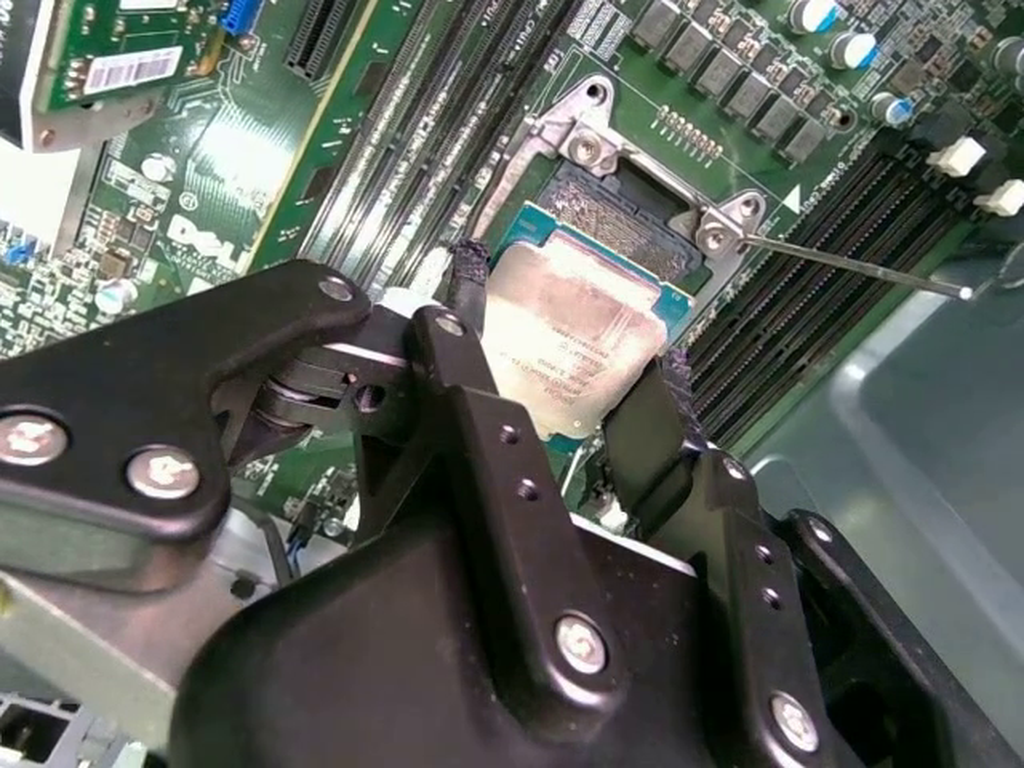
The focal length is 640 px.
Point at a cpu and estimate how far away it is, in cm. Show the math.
Location: (586, 319)
Opposite edges: (484, 286), (636, 378)
Span in the image = sqrt((636 - 484)^2 + (378 - 286)^2) = 178 px
Physical span ≈ 4.2 cm
Distance = focal length * physical span / span in the image = 640 * 4.2 / 178 = 15.1 cm
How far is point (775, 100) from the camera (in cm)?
16.7
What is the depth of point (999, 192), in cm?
16.6
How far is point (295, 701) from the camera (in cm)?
5.0
